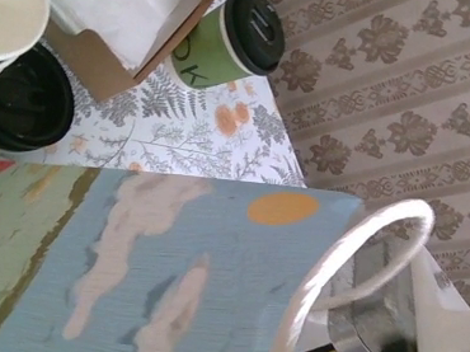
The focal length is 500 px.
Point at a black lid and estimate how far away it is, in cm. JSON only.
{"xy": [23, 109], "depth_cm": 38.9}
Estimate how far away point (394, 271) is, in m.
0.141
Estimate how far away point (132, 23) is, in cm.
46.7
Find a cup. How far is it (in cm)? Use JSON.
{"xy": [238, 42], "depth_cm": 48.9}
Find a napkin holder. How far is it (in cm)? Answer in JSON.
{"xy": [85, 52], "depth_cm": 43.2}
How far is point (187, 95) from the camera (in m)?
0.582
